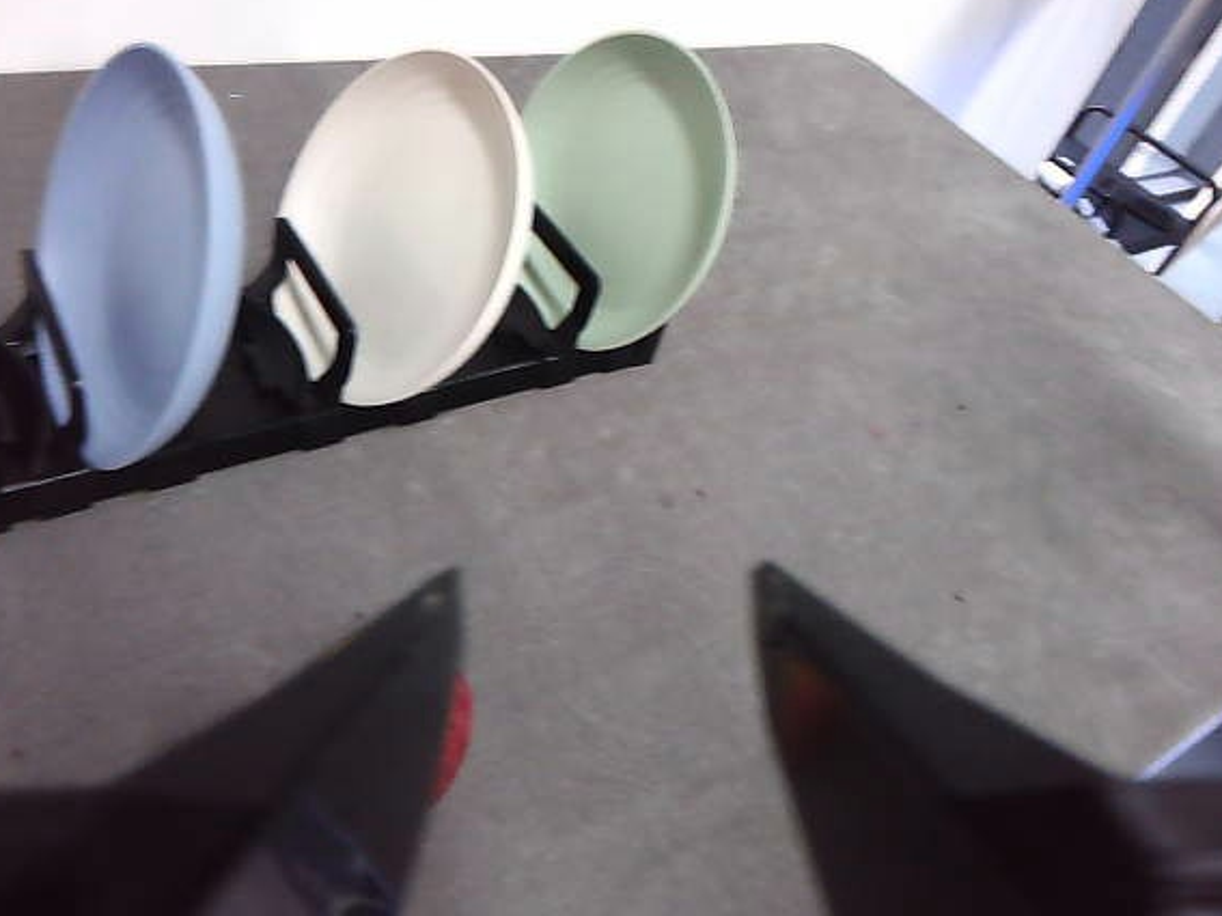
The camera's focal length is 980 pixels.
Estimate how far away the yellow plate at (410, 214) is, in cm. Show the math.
True span ~ 20.3 cm
Edges: (395, 401), (413, 53)
Span in pixels = sqrt((413 - 395)**2 + (401 - 53)**2) = 348 px
Depth = focal length * true span / span in pixels = 980 * 20.3 / 348 = 57.2 cm
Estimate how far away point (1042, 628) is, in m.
0.588
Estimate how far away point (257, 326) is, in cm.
57.2
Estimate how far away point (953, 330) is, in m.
0.797
